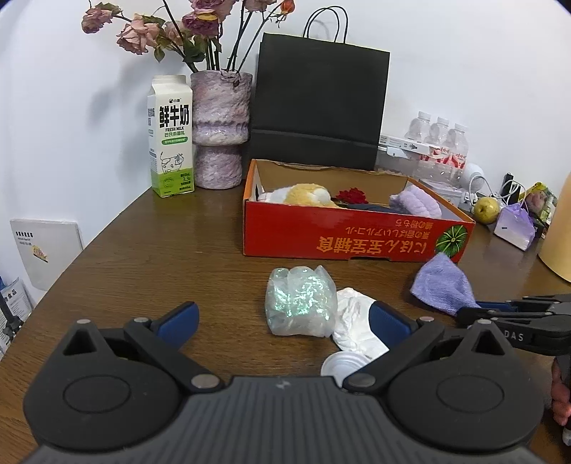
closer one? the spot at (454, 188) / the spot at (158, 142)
the spot at (158, 142)
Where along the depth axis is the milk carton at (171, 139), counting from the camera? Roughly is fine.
431 mm
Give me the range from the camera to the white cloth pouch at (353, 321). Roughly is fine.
218 mm
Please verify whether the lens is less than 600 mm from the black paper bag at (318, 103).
yes
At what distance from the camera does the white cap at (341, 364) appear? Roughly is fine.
171 mm
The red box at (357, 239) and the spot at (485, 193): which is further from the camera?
the spot at (485, 193)
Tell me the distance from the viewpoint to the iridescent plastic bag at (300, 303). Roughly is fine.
191 mm
